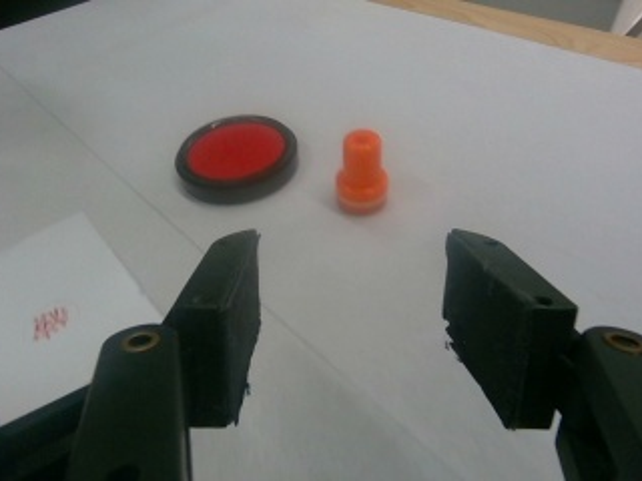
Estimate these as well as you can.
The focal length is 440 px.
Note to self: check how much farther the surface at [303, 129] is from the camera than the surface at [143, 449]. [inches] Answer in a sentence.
The depth gap between the surface at [143, 449] and the farther surface at [303, 129] is 9.0 inches.

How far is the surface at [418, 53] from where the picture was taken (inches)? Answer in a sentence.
The surface at [418, 53] is at a depth of 13.3 inches.

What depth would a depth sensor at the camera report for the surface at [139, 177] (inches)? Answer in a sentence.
The range from the camera to the surface at [139, 177] is 10.1 inches.

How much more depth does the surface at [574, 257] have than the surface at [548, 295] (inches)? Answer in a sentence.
The camera's distance to the surface at [574, 257] is greater than its distance to the surface at [548, 295] by 4.6 inches.

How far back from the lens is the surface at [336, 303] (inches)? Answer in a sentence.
Relative to the camera, the surface at [336, 303] sits at a depth of 7.2 inches.

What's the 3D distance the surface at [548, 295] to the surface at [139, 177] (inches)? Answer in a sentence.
Measured point to point, the surface at [548, 295] and the surface at [139, 177] are 9.4 inches apart.

